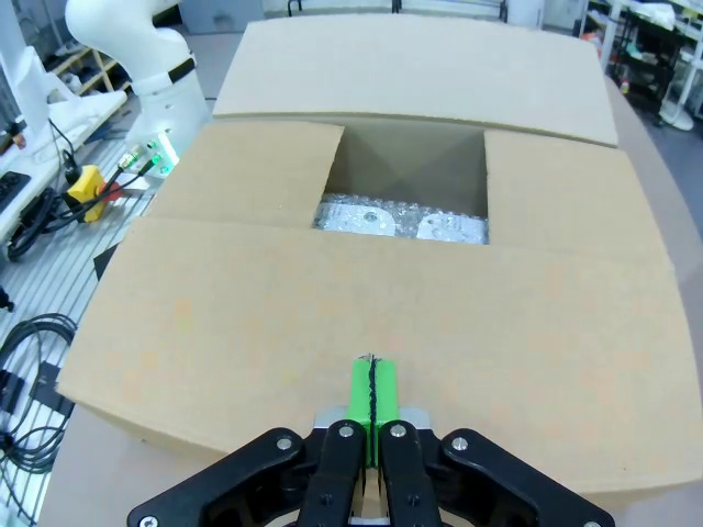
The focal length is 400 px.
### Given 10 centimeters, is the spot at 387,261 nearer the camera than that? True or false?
False.

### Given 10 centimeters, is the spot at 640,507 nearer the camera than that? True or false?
False.

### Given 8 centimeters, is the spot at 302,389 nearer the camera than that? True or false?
False.

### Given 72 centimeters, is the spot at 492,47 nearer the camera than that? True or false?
True.

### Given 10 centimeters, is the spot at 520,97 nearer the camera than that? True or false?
False.

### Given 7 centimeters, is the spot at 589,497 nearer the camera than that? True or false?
False.

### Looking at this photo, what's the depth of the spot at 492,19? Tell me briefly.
About 306.0 centimeters from the camera.

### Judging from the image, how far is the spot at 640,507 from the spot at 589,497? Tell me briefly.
Approximately 14.2 centimeters.

